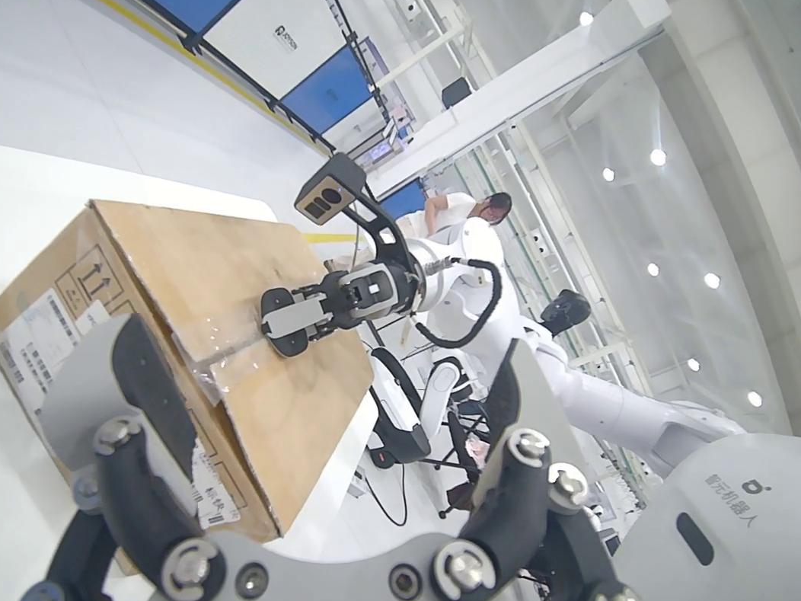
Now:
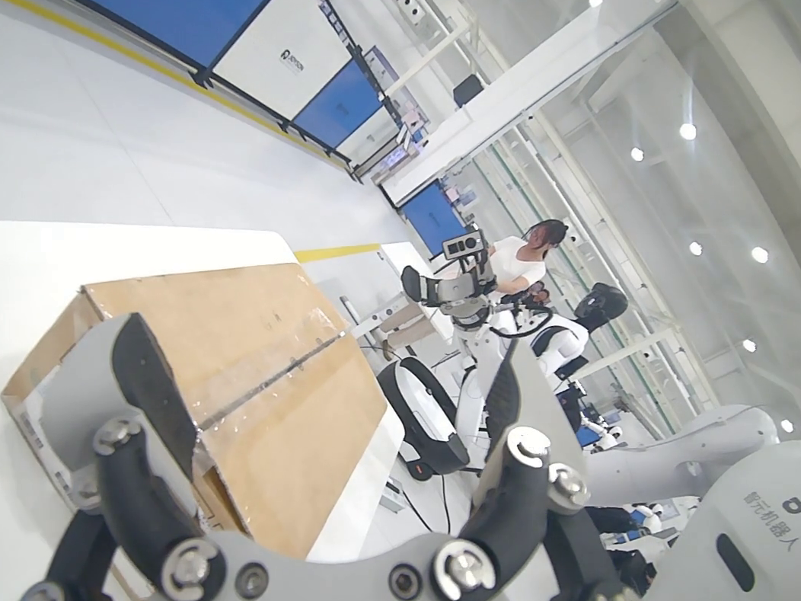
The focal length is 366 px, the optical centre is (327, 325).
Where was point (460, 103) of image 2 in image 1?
[447, 104]
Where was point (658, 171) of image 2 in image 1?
[626, 192]
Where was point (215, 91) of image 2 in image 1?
[203, 58]
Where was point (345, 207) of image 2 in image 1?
hidden
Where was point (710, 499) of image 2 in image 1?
[673, 480]
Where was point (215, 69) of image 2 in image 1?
[205, 36]
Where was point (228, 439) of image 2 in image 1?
[235, 376]
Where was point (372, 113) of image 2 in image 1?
[361, 103]
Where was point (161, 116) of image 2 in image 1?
[146, 76]
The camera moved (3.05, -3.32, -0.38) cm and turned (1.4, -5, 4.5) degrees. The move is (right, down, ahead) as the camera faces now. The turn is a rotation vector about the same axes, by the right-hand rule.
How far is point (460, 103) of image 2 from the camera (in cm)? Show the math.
Match in image 1: (447, 104)
Lens distortion: small
Without the rotation = (447, 104) rotated by (-1.4, 5, -4.5) degrees = (463, 99)
Parallax in y = 99 - 103 = -4 px, too small to triangulate
Estimated depth: about 571.6 cm
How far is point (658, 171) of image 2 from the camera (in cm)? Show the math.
Match in image 1: (626, 192)
Lens distortion: too large to triangulate
Estimated depth: about 531.1 cm
